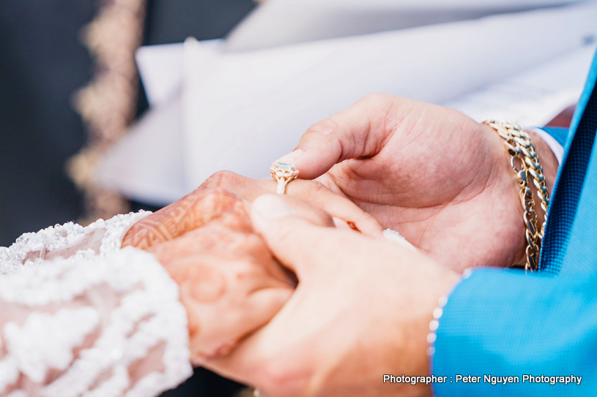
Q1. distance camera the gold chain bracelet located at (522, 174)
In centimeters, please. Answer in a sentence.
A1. The scene depth at the gold chain bracelet located at (522, 174) is 23.9 centimeters.

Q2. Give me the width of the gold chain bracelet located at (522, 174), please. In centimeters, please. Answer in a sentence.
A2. In reality, the gold chain bracelet located at (522, 174) is 1.2 centimeters wide.

